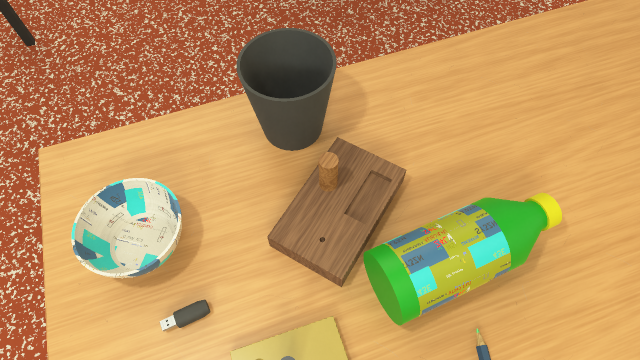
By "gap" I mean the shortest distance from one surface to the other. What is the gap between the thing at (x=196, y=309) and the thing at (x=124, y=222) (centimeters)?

3.8 cm

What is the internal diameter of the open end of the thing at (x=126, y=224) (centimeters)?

8.4 cm

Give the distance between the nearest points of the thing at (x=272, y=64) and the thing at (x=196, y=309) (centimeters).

16.2 cm

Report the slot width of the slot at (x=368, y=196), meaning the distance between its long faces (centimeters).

2.1 cm

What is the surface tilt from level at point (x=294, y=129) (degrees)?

82°

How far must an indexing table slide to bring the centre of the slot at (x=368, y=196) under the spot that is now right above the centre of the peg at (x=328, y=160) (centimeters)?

3.8 cm

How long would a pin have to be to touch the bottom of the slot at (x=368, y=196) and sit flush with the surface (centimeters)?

0.6 cm

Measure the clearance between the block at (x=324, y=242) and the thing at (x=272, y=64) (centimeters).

2.0 cm

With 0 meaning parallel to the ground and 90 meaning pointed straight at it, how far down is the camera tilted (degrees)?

60°

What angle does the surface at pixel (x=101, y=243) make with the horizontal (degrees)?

62°

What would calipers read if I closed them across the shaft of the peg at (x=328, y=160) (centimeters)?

1.7 cm

